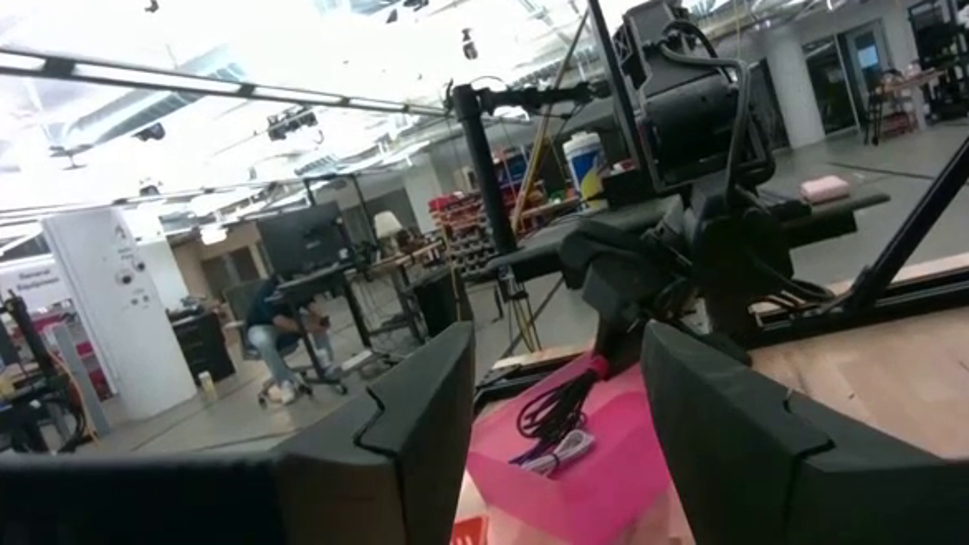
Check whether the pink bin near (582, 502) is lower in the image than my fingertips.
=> yes
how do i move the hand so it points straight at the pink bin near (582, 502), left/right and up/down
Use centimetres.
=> 4.4cm right / 27.7cm down
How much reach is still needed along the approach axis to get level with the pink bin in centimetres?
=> 23.3cm
